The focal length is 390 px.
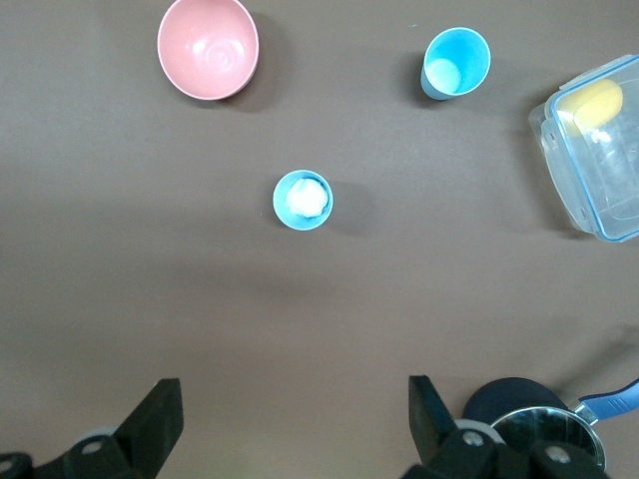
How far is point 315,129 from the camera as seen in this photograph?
55.3 centimetres

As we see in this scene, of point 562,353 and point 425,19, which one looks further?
point 562,353

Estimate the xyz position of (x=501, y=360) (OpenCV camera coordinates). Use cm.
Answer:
(27.5, 18.3, 58.7)

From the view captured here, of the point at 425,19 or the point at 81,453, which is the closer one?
the point at 81,453

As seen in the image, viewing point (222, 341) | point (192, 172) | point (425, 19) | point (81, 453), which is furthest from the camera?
point (222, 341)

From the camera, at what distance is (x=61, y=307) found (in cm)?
62.8

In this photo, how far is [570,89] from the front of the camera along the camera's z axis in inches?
17.83

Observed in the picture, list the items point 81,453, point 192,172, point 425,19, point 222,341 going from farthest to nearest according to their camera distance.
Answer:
point 222,341, point 192,172, point 425,19, point 81,453

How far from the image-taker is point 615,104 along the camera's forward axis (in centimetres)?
46.5

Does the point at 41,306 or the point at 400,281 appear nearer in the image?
the point at 400,281

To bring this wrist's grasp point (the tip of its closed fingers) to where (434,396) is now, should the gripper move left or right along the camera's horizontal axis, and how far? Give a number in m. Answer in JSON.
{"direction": "right", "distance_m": 0.049}

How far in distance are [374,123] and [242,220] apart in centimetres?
24.0

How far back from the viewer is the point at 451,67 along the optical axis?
520 millimetres

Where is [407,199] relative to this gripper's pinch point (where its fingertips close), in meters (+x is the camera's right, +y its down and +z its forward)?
(0.135, -0.120, 0.395)

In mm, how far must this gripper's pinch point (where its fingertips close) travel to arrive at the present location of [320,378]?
478

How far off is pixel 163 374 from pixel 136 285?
0.508 ft

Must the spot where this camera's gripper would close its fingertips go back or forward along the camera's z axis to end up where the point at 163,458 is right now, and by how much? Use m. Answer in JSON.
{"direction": "back", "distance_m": 0.031}

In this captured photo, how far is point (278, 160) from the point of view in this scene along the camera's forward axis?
0.56 meters

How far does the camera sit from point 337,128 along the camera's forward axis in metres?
0.55

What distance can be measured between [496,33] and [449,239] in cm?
28.6

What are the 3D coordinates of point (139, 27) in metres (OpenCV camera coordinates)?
(-0.262, -0.306, 0.548)

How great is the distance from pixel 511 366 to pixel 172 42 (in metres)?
0.68

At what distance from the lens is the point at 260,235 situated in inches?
23.00

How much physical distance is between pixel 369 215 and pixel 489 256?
0.608 ft

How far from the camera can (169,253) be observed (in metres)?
0.60

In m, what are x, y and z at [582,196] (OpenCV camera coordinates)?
(0.324, -0.056, 0.476)

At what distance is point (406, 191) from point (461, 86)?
155 mm
